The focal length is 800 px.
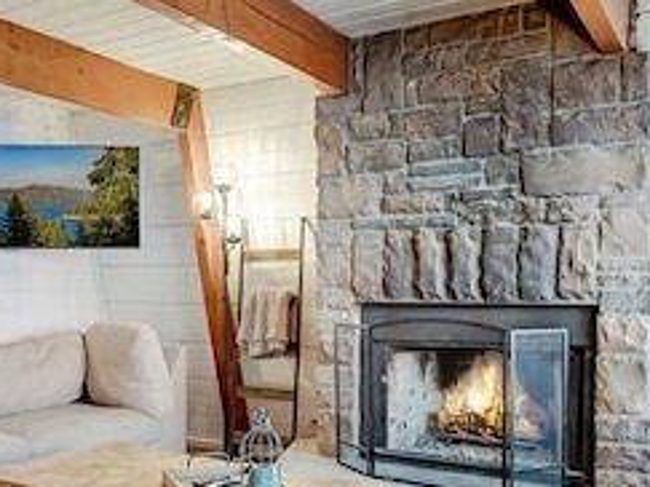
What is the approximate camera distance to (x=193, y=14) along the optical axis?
293 centimetres

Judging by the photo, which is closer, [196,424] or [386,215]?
[386,215]

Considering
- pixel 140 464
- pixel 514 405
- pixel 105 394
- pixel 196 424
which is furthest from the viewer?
pixel 196 424

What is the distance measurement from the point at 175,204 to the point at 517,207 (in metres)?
2.54

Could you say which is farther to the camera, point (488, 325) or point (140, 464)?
point (488, 325)

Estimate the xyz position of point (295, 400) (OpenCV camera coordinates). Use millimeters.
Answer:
(-186, 920, 4600)

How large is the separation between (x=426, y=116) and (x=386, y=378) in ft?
4.16

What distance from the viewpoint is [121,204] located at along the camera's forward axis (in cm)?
518

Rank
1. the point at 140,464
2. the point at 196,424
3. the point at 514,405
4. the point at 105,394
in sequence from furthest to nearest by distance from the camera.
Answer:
the point at 196,424, the point at 105,394, the point at 514,405, the point at 140,464

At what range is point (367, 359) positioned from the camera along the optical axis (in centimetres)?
393

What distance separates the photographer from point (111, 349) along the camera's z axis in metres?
4.34

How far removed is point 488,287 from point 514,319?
7.4 inches

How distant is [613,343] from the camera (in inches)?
135

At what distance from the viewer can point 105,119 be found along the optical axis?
18.1 feet

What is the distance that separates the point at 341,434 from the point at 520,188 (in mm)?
1477

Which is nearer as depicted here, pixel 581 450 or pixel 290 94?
pixel 581 450

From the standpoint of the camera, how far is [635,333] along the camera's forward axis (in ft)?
11.1

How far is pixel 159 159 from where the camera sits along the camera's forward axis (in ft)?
17.7

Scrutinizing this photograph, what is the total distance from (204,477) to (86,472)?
1.59 feet

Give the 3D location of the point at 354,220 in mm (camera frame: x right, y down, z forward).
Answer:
(130, -105, 4026)

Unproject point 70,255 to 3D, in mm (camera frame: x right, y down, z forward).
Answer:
(-1829, 91, 5535)

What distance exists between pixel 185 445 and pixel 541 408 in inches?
92.7

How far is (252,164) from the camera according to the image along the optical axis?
493cm
